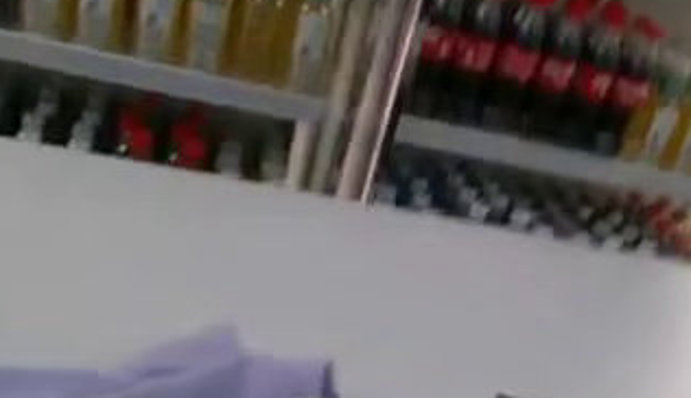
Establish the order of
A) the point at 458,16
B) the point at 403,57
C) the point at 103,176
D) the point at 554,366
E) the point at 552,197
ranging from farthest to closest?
the point at 552,197
the point at 458,16
the point at 403,57
the point at 103,176
the point at 554,366

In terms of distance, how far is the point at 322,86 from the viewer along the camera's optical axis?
108.4 centimetres

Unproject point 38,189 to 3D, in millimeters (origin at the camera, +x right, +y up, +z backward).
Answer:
(-195, 6, -469)

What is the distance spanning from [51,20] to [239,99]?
26.6 cm

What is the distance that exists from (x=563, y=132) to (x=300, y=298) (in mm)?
884

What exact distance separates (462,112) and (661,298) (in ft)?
2.062

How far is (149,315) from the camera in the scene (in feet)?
1.247

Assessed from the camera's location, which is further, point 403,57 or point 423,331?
point 403,57

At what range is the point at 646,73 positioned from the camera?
46.33 inches

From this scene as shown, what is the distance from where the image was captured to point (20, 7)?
3.271 ft

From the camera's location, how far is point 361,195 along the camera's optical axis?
3.410 feet

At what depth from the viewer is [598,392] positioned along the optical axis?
0.424 m

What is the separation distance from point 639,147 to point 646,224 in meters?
0.223

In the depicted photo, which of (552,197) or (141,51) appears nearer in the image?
(141,51)

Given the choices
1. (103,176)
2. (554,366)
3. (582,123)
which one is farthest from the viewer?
(582,123)

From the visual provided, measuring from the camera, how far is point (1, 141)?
0.514 m

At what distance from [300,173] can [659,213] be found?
29.40 inches

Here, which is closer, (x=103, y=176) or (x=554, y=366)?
(x=554, y=366)

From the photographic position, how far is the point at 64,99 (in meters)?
1.229

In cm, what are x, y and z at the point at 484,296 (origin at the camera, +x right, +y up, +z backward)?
(9.8, -6.8, -50.0)

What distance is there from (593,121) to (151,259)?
0.962m

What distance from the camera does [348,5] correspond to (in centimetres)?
105.8

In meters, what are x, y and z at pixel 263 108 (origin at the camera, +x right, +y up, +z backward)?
(-0.118, 0.130, -1.068)
